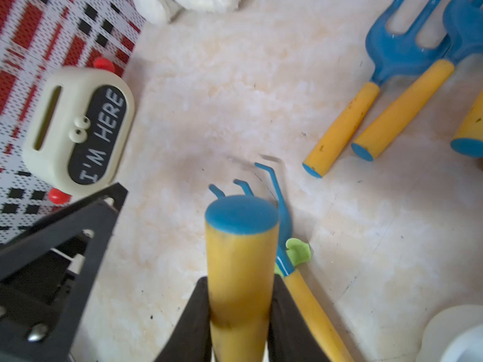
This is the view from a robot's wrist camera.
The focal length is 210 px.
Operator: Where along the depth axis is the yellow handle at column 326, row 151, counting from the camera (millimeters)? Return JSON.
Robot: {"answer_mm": 212}
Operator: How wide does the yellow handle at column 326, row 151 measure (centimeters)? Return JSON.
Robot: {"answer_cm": 2.2}
